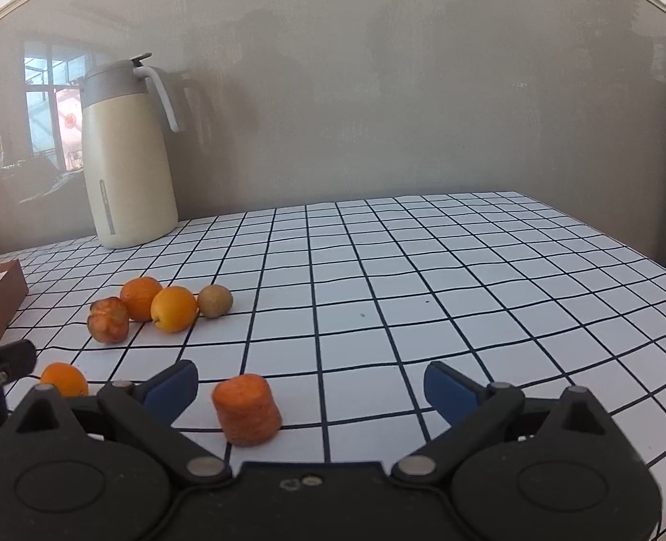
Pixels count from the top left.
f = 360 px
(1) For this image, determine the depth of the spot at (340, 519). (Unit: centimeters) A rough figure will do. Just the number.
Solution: 4
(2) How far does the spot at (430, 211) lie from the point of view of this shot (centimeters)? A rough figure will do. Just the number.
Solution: 49
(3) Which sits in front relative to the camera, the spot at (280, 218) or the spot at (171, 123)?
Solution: spot at (171, 123)
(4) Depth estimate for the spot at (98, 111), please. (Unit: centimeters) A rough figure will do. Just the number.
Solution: 38
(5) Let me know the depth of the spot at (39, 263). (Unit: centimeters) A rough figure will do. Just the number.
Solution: 43
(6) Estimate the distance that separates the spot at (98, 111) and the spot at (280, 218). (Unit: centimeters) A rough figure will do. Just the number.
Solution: 31
